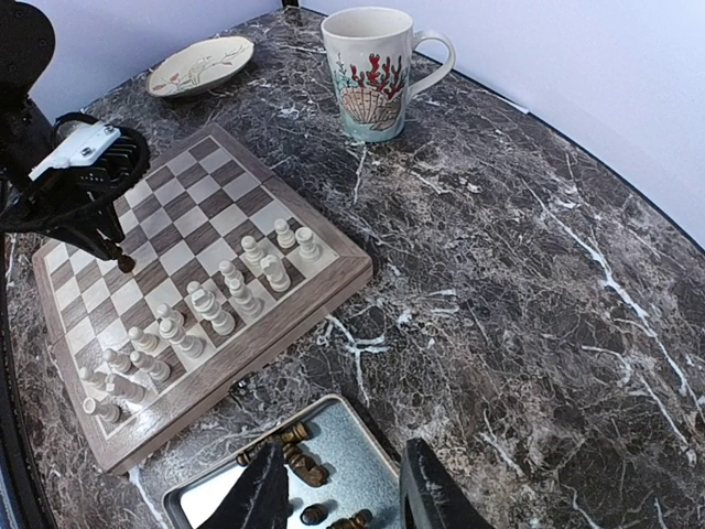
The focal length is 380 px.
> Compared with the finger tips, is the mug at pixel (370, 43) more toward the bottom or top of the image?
Top.
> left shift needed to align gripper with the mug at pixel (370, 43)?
Nope.
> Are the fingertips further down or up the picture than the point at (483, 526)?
Up.
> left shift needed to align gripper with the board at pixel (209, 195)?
Yep.
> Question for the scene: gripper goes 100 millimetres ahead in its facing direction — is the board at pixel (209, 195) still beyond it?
Yep.
